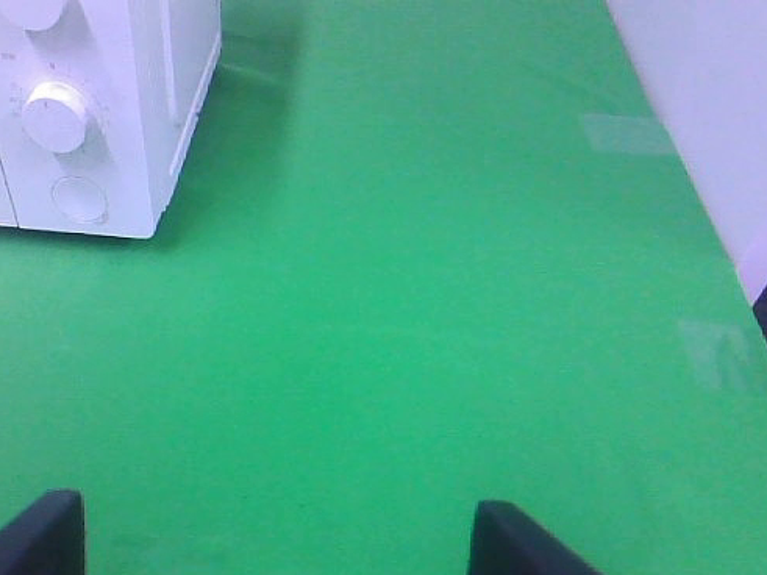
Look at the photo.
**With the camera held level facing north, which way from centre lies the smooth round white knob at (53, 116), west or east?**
west

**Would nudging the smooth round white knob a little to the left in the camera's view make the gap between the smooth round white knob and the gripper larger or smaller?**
larger

